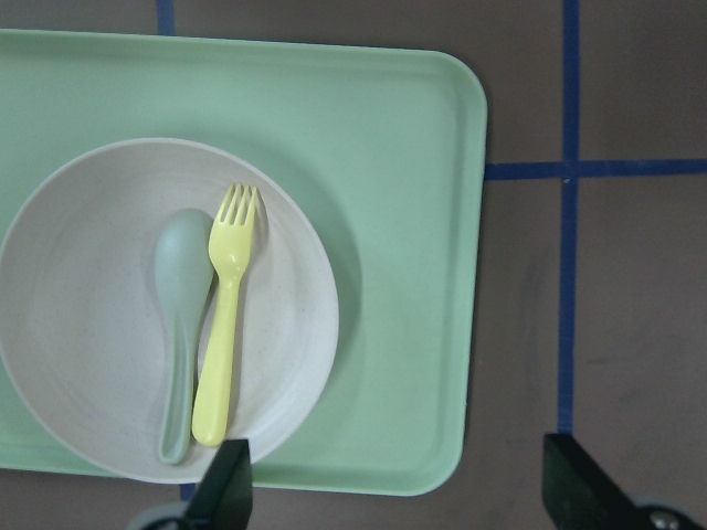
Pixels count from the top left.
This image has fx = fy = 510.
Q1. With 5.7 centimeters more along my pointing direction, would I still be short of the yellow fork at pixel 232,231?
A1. yes

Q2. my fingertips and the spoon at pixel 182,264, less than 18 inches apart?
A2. yes

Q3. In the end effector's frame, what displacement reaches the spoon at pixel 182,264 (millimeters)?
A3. Shift 118 millimeters to the left, 43 millimeters up and 153 millimeters forward.

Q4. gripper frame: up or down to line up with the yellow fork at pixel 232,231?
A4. It's up in the gripper's frame.

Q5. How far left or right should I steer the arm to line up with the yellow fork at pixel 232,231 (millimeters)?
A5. About 84 millimeters to the left, I think.

